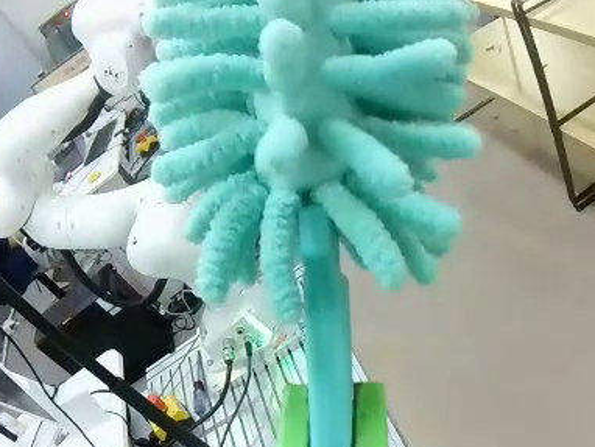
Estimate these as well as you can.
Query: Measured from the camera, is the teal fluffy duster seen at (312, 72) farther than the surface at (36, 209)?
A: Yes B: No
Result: B
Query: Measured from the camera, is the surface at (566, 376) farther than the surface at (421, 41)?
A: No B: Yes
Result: B
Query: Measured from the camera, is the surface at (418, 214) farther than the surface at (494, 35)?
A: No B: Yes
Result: A
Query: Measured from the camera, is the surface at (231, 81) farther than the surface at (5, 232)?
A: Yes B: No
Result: B
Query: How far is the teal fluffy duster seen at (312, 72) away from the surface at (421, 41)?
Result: 2.2 cm
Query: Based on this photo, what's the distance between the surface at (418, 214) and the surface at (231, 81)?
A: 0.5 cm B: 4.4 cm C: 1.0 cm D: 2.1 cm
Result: B
